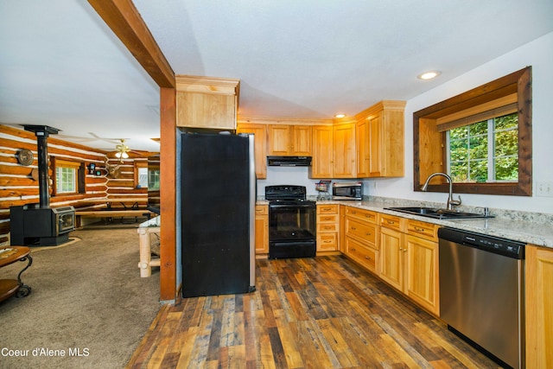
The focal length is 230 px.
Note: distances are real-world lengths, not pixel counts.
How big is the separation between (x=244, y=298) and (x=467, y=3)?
9.63 ft

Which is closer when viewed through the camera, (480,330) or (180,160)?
(480,330)

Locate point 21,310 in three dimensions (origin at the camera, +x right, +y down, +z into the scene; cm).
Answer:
(-247, 122, 226)

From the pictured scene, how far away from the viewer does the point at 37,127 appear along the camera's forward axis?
14.5 feet

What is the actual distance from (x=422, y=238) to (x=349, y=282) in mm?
1063

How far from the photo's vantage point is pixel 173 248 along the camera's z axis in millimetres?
2352

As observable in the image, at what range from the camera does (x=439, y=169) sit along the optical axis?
287 cm

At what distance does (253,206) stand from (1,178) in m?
5.25

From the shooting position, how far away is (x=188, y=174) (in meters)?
2.45

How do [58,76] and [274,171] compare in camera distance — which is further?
[274,171]

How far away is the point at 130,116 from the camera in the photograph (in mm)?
3932

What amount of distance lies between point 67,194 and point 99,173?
1.27 m

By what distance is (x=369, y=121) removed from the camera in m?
3.52

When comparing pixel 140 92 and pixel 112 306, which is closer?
pixel 112 306

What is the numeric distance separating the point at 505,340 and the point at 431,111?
227 cm

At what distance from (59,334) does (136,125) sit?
370 cm

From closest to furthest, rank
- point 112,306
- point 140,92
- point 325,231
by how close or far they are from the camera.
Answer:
1. point 112,306
2. point 140,92
3. point 325,231

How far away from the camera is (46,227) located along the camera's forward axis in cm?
449

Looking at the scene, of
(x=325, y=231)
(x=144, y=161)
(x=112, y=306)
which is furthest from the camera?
(x=144, y=161)

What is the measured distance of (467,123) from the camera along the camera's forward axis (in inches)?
98.2

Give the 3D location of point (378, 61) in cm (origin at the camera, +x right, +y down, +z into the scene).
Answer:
(94, -112, 214)

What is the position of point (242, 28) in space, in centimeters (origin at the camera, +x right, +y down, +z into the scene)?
(-24, -111, 167)

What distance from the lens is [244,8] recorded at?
4.80 ft
